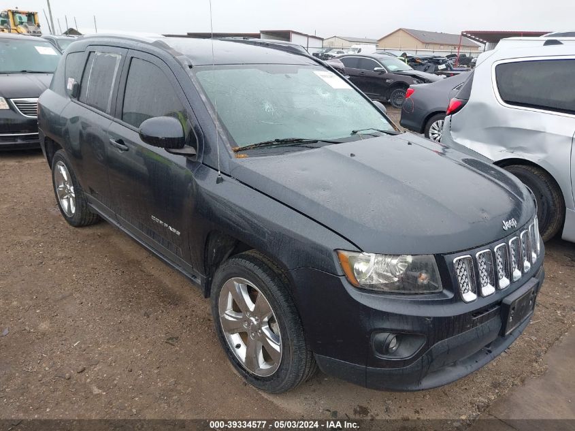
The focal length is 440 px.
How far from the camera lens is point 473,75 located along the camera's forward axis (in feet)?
15.1

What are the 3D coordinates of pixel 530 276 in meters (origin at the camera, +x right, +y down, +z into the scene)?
(1.27, 0.32, 2.31)

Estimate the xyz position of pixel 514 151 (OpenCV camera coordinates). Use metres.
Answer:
(2.13, -0.60, 4.15)

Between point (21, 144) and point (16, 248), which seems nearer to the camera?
point (16, 248)

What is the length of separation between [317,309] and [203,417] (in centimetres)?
93

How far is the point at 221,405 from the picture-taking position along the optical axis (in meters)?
2.42

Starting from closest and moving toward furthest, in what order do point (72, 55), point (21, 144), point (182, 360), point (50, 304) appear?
point (182, 360), point (50, 304), point (72, 55), point (21, 144)

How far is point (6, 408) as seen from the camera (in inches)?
92.6

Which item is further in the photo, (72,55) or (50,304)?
(72,55)

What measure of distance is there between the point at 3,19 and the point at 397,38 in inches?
2672

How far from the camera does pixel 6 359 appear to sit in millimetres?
2717

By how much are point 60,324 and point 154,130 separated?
5.22ft

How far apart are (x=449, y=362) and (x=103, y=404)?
1814 mm

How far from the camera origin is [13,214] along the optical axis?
491 centimetres

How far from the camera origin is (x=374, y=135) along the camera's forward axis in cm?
312

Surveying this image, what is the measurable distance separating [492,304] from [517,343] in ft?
3.98

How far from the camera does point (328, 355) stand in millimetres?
2051

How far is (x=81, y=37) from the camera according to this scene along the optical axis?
4168 mm

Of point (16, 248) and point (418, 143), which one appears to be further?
point (16, 248)

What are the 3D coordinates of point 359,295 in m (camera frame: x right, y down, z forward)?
(0.31, 0.34, 1.89)

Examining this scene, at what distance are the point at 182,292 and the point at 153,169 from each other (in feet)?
3.59

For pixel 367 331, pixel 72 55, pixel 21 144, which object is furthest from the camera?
pixel 21 144

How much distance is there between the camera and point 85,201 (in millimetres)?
4125
